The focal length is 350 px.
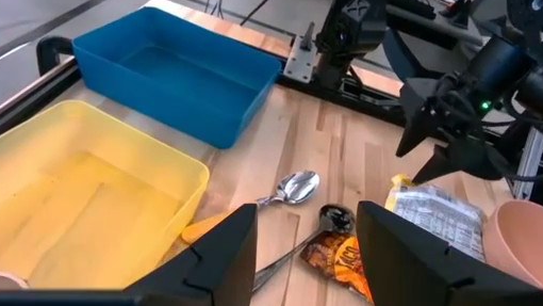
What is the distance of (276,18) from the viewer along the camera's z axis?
2.897 metres

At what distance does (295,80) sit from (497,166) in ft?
1.183

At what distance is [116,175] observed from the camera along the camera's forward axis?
40.7 cm

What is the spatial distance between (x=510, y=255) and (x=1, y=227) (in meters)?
0.531

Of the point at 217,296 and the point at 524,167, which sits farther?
the point at 524,167

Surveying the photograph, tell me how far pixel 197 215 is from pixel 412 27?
90.0cm

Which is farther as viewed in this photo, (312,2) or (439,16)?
(312,2)

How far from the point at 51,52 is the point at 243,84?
0.292m

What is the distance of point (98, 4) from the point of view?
2.411 m

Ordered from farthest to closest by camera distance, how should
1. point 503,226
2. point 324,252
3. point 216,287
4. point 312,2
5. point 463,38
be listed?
point 312,2 → point 463,38 → point 503,226 → point 324,252 → point 216,287

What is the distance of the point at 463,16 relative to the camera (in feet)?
3.285

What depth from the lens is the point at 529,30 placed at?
13.82 inches

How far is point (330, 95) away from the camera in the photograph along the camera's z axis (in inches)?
25.12

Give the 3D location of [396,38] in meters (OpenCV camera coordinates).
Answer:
(0.568, -0.517, 1.556)

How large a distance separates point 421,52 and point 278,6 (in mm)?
1898

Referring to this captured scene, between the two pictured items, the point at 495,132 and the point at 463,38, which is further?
the point at 463,38

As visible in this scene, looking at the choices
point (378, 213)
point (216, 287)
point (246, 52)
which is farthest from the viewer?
point (246, 52)

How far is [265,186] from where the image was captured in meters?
0.456

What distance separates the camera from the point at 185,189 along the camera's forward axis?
39.2cm

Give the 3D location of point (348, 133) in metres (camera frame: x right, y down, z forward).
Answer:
(0.132, -0.033, 0.588)

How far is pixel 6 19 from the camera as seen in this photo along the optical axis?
2.027 m

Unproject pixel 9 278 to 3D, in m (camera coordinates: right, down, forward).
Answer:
(-0.152, 0.073, 0.199)

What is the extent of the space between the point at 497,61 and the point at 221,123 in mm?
334
